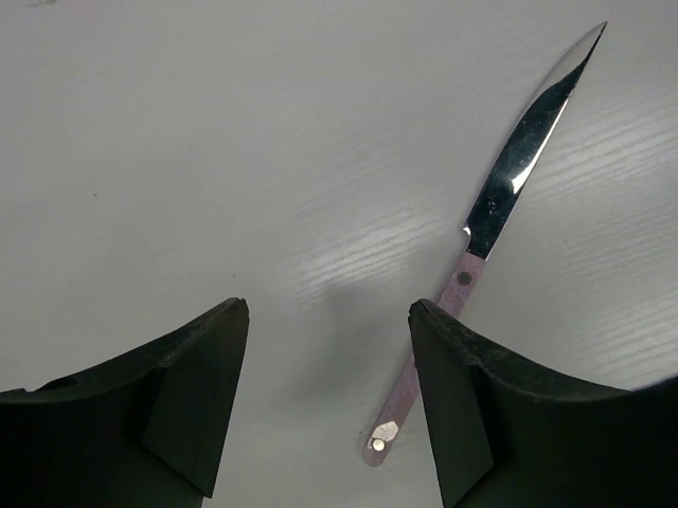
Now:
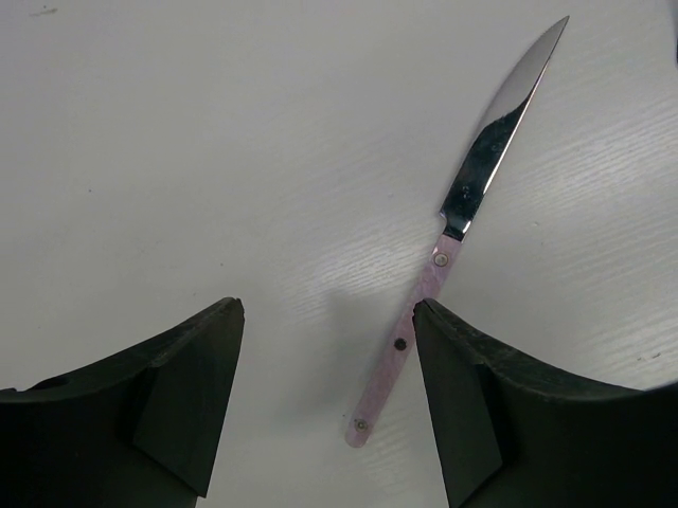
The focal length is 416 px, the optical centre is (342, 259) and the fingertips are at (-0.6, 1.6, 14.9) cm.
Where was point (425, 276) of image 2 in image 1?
[447, 294]
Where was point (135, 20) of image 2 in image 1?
[140, 11]
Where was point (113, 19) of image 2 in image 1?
[117, 10]
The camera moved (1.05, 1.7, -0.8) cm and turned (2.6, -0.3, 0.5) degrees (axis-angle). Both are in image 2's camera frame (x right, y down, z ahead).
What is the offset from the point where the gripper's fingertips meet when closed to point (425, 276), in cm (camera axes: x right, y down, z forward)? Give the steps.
Match in image 1: (447, 294)
Lens distortion: small
Corrected for the turn = (447, 294) rotated by (-2.6, 0.3, -0.5) degrees = (450, 312)
Parallax in y = 312 − 276 = 36 px
Pixels from centre = 312 − 259 = 53 px
Depth = (focal length × move down − pixels from centre × move ahead) / parallax = (416 × 1.7 − 53 × (-0.8)) / 36 = (707.2 − (-42.4)) / 36 = 749.6 / 36 = 20.8 cm
Right of the camera = (x − centre x) × depth / focal length = (425 − 342) × 20.8 / 416 = 4.2 cm
Down from the camera = (y − centre y) × depth / focal length = (276 − 259) × 20.8 / 416 = 0.9 cm
From the fingertips = (right, down, depth) − fingertips = (4.2, 0.9, 20.8) − (-0.6, 1.6, 14.9) = (4.8, -0.7, 5.9) cm
Would the fingertips close on that exact spot? no
